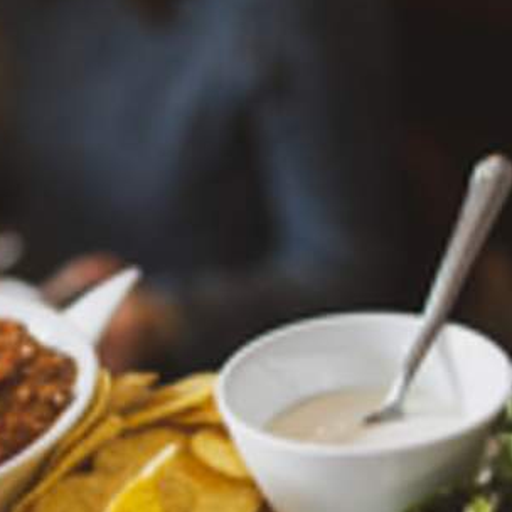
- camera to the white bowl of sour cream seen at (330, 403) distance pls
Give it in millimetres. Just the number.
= 798
